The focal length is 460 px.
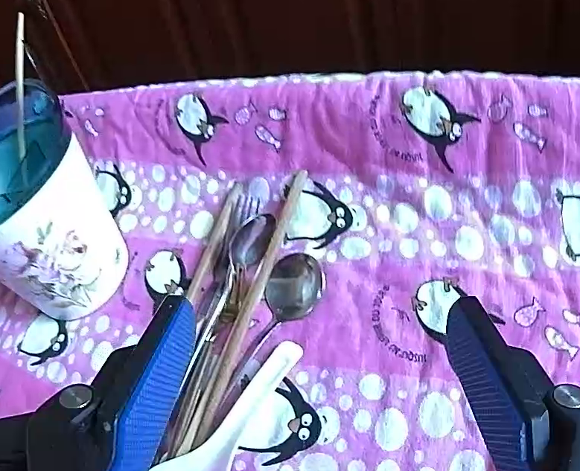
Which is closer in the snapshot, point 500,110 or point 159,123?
point 500,110

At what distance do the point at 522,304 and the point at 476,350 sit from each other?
17.2cm

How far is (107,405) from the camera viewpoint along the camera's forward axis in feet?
0.27

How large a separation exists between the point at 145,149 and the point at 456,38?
0.71m

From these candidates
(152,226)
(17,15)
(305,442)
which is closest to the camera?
(305,442)

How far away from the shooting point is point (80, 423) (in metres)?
0.08

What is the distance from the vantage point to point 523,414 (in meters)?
0.07

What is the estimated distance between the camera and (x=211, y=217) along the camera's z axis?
1.142 ft

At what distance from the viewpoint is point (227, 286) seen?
11.69 inches

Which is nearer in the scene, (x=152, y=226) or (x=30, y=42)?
(x=152, y=226)

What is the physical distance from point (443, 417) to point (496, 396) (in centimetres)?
15.0

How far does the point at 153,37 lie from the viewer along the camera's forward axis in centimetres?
95.1

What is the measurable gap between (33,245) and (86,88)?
3.316 ft

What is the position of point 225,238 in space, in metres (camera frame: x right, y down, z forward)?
(-0.047, 0.003, 0.330)

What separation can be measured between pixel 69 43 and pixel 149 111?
2.703 ft

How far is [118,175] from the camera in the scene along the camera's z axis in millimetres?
393

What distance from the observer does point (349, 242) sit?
30.1cm

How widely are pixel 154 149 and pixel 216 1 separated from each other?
2.053 ft

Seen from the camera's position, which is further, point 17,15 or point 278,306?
point 17,15

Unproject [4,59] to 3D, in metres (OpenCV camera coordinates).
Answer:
(-0.824, -0.472, 1.052)

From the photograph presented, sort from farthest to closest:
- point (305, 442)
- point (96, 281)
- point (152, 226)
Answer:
point (152, 226), point (96, 281), point (305, 442)

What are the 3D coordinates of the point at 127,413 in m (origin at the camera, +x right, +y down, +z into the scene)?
(-0.032, 0.035, 0.081)

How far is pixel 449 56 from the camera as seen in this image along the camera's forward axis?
862 mm
